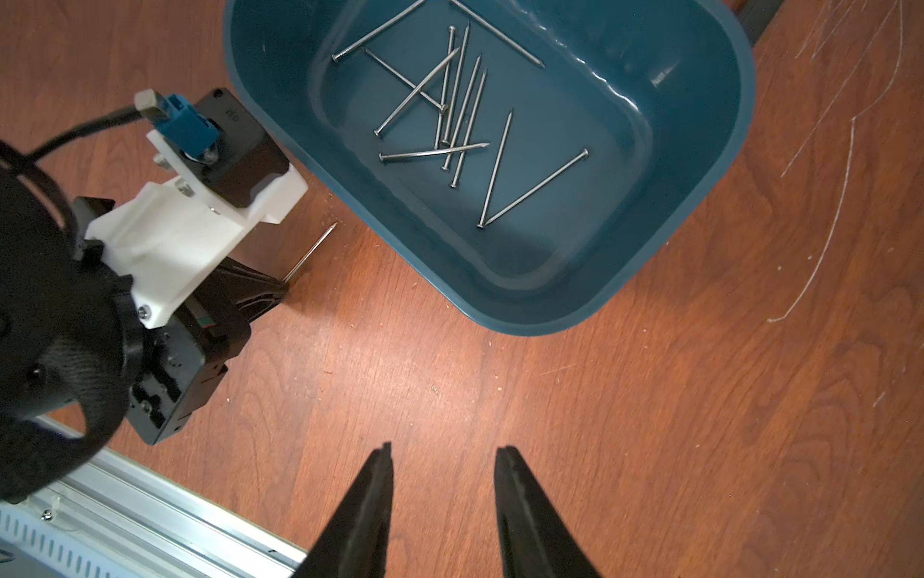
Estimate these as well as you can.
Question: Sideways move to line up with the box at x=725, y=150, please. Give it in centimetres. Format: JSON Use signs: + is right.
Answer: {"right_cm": 11.1}

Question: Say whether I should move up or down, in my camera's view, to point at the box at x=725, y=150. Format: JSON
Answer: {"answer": "up"}

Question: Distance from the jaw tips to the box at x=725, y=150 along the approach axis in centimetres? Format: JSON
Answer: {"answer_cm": 8.1}

